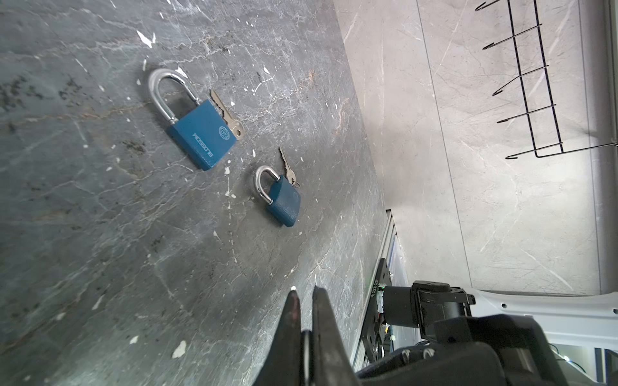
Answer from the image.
Of the spot at pixel (416, 24) and the spot at pixel (165, 162), the one sitting further away is the spot at pixel (416, 24).
Between the spot at pixel (332, 28) and the spot at pixel (246, 140), the greater distance from the camera belongs to the spot at pixel (332, 28).
From the lens, the spot at pixel (322, 205) is about 306 mm away.
In this image, the depth of the spot at pixel (459, 175) is roughly 575 mm.
From the viewpoint of this photo, the spot at pixel (489, 163) is 539 mm away.
The spot at pixel (246, 140) and the spot at pixel (165, 162) are 77 mm apart.
